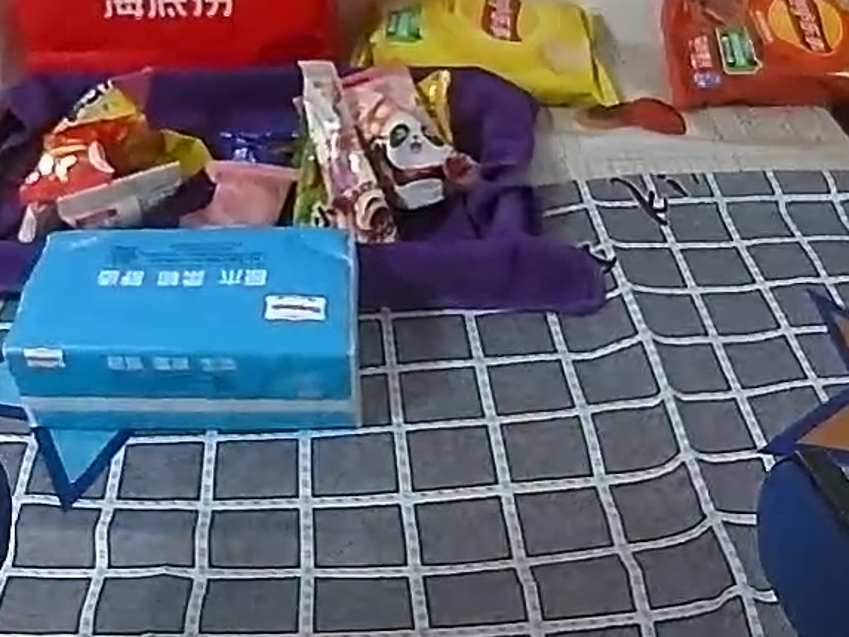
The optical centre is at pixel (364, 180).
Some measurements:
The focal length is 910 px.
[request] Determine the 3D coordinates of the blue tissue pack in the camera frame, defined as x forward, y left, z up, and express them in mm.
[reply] [381, 110, -57]
